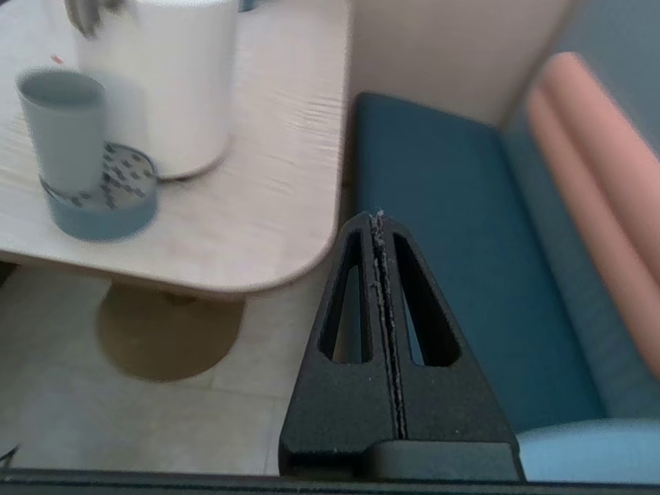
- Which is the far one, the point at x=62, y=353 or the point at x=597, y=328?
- The point at x=62, y=353 is the farther one.
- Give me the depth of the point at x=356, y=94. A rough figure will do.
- Roughly 156 cm.
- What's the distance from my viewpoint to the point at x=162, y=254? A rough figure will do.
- I'd estimate 50 cm.
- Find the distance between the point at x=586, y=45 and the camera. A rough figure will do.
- It's 110 cm away.
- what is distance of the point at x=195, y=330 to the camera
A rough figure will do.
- Approximately 123 cm.
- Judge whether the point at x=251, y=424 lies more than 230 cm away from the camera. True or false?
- False.
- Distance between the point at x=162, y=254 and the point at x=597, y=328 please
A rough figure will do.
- ~86 cm
